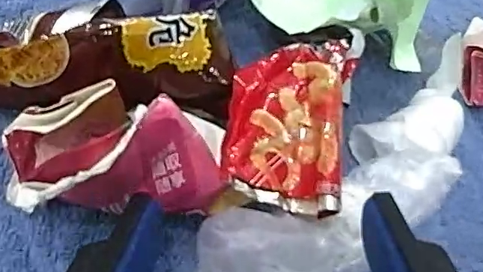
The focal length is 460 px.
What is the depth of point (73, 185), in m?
0.120
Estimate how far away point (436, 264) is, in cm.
8.5
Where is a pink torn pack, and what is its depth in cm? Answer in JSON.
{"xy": [119, 158], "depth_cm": 12.1}
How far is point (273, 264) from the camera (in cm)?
11.8
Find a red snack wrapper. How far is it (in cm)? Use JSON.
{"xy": [288, 136], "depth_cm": 13.1}
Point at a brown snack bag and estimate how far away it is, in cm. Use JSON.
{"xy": [91, 60], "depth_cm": 13.1}
